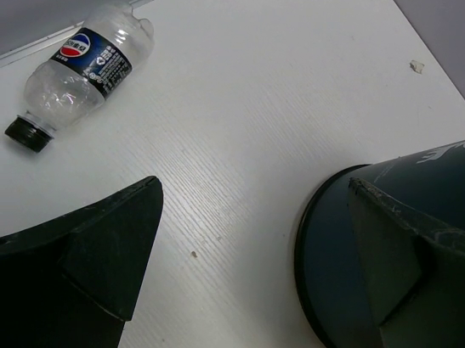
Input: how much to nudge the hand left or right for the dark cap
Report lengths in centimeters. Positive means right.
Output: -18.8
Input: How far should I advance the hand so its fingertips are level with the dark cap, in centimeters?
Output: 9.6
